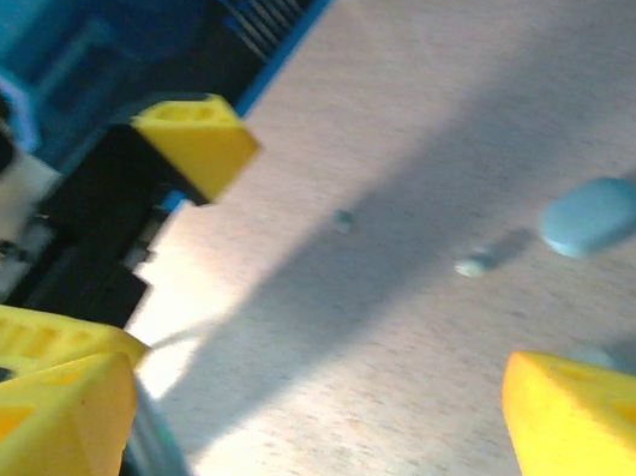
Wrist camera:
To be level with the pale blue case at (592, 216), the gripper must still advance 19 cm.
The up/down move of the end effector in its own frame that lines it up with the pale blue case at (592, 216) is 6 cm down.
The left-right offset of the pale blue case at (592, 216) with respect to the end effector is 17 cm right.
